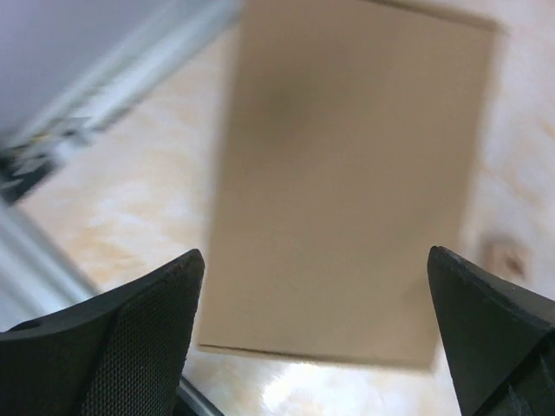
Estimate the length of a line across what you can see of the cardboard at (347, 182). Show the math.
Real size ~ 17.7 cm
Edges: (221, 163), (466, 201)
Apparent size = sqrt((466 - 221)**2 + (201 - 163)**2) = 248 px
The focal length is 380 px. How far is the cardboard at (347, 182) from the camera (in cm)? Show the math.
Distance = focal length * real size / apparent size = 380 * 17.7 / 248 = 27.1 cm
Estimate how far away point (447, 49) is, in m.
0.256
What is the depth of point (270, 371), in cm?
33.9
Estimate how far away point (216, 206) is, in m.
0.254
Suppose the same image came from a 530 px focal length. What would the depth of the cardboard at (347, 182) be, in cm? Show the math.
Distance = focal length * real size / apparent size = 530 * 17.7 / 248 = 37.8 cm
